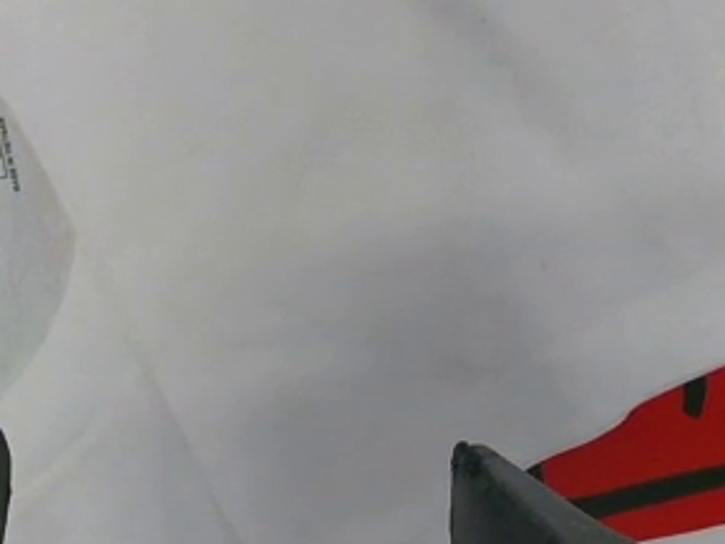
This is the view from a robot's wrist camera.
The direct distance between the surface at (426, 452) and the surface at (545, 96) works out to 4 in.
The direct distance between the surface at (368, 21) and the surface at (469, 263) works out to 3 in.
The direct distance between the surface at (187, 313) and the surface at (522, 374) works out to 4 in.
The camera sees the surface at (368, 21) at a depth of 10 in.
Looking through the camera, the surface at (21, 3) is about 10 in away.
The surface at (545, 96) sits 10 in from the camera.
